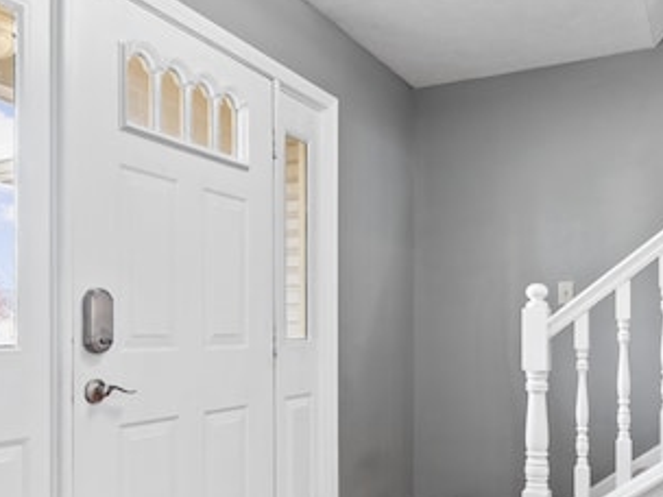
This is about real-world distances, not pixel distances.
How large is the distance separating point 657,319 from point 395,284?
137 cm

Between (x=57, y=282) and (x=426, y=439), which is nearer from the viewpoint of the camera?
(x=57, y=282)

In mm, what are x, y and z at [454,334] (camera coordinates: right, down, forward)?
(719, 505, 3833)

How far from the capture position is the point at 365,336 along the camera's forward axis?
3.41 m

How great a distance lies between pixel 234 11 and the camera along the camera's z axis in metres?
2.60

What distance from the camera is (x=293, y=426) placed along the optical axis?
283 centimetres

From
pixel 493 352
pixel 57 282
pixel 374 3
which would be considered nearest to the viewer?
pixel 57 282

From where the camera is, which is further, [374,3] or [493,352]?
[493,352]

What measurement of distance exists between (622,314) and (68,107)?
1976mm

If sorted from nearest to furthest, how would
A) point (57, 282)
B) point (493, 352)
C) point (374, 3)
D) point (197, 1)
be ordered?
point (57, 282)
point (197, 1)
point (374, 3)
point (493, 352)

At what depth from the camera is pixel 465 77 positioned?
3895 millimetres

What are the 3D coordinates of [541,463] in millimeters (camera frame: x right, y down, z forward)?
(802, 818, 2453)

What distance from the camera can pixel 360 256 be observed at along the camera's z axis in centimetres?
340

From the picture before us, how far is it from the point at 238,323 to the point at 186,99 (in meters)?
0.81

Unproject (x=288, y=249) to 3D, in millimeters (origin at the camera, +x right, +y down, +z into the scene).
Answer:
(-176, 13, 2921)

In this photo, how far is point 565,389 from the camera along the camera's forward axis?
350cm

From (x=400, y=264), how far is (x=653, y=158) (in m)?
1.43

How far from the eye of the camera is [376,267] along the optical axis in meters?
3.55

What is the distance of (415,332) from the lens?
12.9 feet

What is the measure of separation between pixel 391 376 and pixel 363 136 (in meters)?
1.29

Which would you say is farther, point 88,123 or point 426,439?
point 426,439

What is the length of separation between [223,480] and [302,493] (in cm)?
57

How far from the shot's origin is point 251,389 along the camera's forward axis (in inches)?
101
